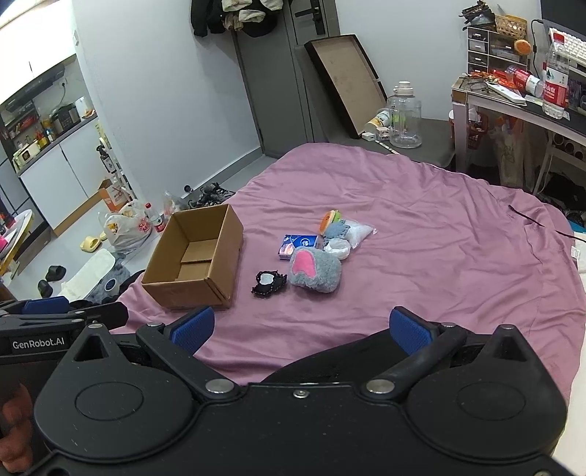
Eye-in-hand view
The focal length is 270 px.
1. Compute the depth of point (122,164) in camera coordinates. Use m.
Approx. 1.235 m.
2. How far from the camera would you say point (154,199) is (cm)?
Approx. 138.0 cm.
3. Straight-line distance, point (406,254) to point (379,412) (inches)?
Approx. 17.6 in.
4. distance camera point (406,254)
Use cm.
Approx. 46.2 cm.
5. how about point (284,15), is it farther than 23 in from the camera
Yes.
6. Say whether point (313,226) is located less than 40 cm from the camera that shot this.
No.
